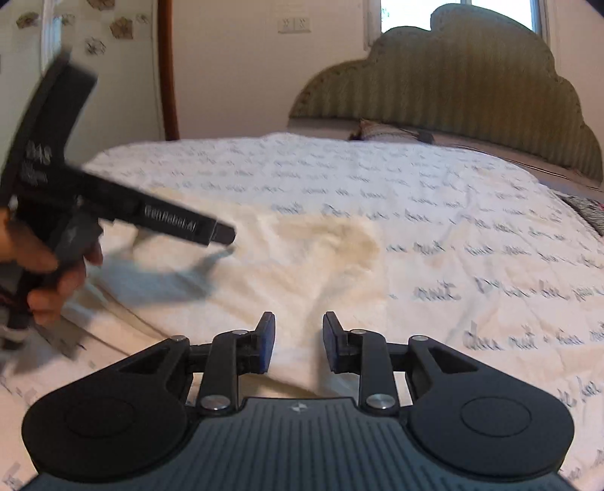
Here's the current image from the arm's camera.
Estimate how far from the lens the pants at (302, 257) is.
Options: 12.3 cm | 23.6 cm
23.6 cm
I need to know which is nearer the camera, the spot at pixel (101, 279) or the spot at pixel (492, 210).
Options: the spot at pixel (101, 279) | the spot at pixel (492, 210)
the spot at pixel (101, 279)
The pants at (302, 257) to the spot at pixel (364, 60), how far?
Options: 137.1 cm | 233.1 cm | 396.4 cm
137.1 cm
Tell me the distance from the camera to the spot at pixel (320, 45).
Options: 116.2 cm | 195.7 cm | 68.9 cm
116.2 cm
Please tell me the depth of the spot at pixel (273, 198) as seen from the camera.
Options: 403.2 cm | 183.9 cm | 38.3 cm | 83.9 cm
38.3 cm
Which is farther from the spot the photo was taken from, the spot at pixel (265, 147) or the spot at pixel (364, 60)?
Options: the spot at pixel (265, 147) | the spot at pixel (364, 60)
the spot at pixel (364, 60)
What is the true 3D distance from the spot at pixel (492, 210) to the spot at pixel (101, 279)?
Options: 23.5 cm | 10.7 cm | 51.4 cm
51.4 cm
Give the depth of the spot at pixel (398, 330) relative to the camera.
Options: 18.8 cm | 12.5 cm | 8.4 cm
18.8 cm
